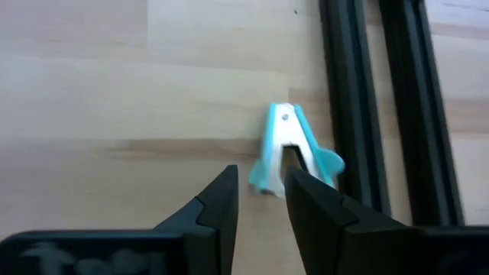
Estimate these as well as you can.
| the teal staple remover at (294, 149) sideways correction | Right by 2 centimeters |
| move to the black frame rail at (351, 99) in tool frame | Right by 6 centimeters; up by 2 centimeters; forward by 7 centimeters |
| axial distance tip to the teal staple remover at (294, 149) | 5 centimeters |
